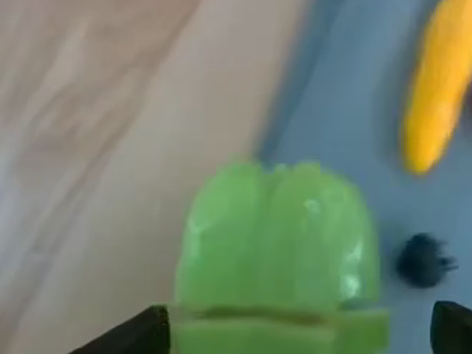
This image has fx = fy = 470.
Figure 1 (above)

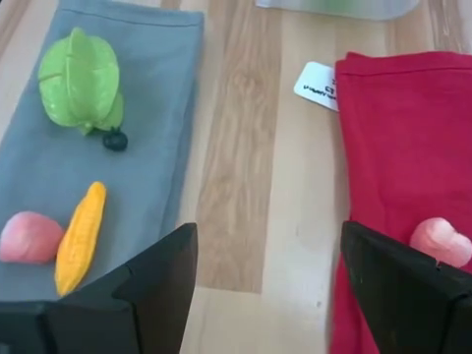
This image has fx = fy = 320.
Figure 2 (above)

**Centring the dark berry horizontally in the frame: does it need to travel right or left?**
right

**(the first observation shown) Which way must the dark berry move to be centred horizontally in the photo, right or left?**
left

